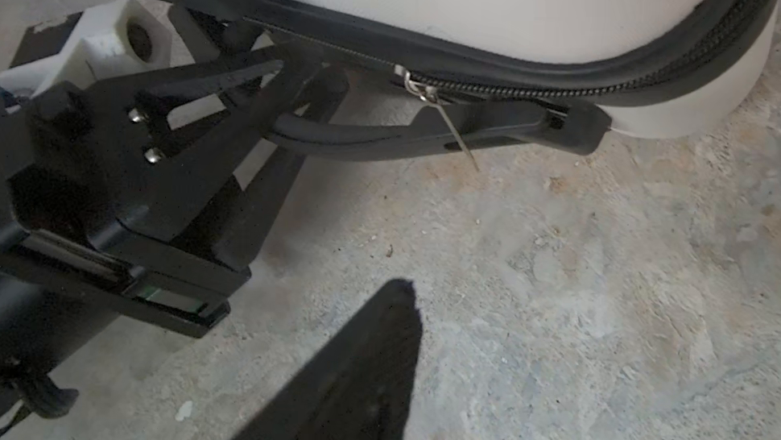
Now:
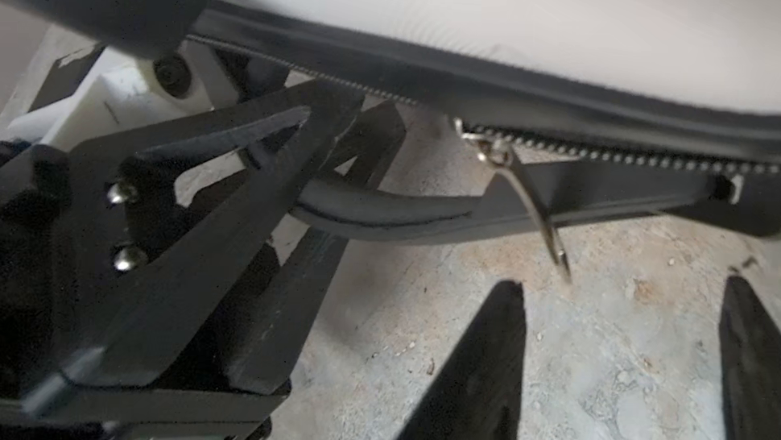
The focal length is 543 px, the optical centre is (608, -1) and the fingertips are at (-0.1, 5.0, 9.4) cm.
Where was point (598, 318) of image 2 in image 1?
[522, 205]
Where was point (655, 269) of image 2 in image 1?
[565, 169]
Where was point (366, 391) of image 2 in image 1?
[333, 274]
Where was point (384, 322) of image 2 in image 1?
[349, 223]
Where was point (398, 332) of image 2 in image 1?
[362, 229]
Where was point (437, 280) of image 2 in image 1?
[396, 189]
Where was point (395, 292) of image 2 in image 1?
[360, 200]
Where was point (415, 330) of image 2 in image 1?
[376, 227]
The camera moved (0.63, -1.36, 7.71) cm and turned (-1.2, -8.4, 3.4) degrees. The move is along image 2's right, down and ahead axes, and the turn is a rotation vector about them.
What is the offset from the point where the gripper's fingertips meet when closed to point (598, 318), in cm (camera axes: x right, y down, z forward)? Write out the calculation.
In image 1: (522, 205)
Lens distortion: small
With the camera's turn undone = (522, 205) rotated by (1.2, 8.4, -3.4) degrees = (614, 192)
Parallax in y = 192 - 318 = -126 px
Pixels from centre = 192 - (-1) = 193 px
Depth = (focal length * move down - pixels from centre * move ahead) / parallax = (543 * (-1.36) - 193 * 7.71) / (-126) = (-738.48 - 1488.03) / (-126) = -2226.51 / (-126) = 17.7 cm
Right of the camera ≈ -0.3 cm
Down from the camera ≈ 9.7 cm
From the fingertips = (right, down, depth) - fingertips = (-0.3, 9.7, 17.7) - (-0.1, 5.0, 9.4) = (-0.2, 4.7, 8.3) cm
Is that point where the fingertips would close? no
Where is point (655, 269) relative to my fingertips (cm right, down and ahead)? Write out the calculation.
In image 1: (565, 169)
Lens distortion: small
With the camera's turn undone = (565, 169) rotated by (1.2, 8.4, -3.4) degrees = (655, 157)
Parallax in y = 157 - 269 = -112 px
Pixels from centre = 157 - (-1) = 158 px
Depth = (focal length * move down - pixels from centre * move ahead) / parallax = (543 * (-1.36) - 158 * 7.71) / (-112) = (-738.48 - 1218.18) / (-112) = -1956.66 / (-112) = 17.5 cm
Right of the camera ≈ 1.6 cm
Down from the camera ≈ 8.1 cm
From the fingertips = (right, down, depth) - fingertips = (1.6, 8.1, 17.5) - (-0.1, 5.0, 9.4) = (1.7, 3.1, 8.1) cm
Is that point where the fingertips would close? no
